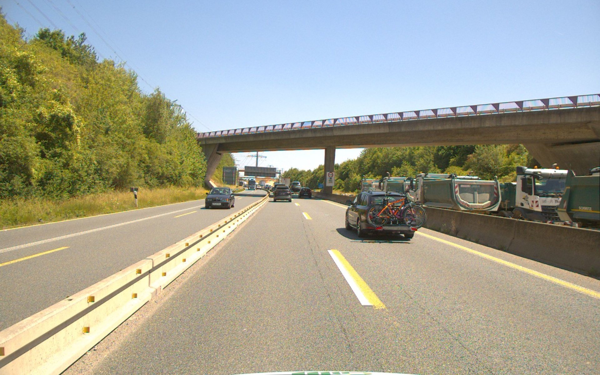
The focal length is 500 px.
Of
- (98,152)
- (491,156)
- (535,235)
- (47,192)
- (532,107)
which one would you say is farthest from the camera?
(491,156)

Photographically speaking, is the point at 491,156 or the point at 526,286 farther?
the point at 491,156

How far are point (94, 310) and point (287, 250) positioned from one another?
24.9 ft

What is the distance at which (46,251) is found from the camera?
37.0 feet

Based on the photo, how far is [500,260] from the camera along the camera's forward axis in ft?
36.6

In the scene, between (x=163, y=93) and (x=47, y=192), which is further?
(x=163, y=93)

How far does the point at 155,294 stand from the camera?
22.1 ft

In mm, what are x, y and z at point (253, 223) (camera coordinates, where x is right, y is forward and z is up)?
(-2117, 20879, -1535)

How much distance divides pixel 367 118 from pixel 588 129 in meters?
25.2

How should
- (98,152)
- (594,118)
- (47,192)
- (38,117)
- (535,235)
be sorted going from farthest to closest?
(594,118), (98,152), (38,117), (47,192), (535,235)

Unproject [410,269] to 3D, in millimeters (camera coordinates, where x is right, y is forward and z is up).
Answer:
(2050, 9818, -1574)

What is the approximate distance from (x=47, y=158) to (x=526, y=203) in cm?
2376

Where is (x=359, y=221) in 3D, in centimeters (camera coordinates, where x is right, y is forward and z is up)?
(171, 1568, -111)

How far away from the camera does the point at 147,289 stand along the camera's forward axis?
21.3ft

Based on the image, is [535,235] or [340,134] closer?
[535,235]

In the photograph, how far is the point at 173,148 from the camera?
55218 mm

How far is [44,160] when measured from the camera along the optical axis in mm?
26170

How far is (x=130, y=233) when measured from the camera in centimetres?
1568

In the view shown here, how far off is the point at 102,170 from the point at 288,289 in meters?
29.7

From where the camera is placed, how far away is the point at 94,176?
107 feet

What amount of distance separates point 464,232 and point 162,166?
4076cm

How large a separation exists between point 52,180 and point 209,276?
20.4m

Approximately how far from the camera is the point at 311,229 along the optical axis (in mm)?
18325
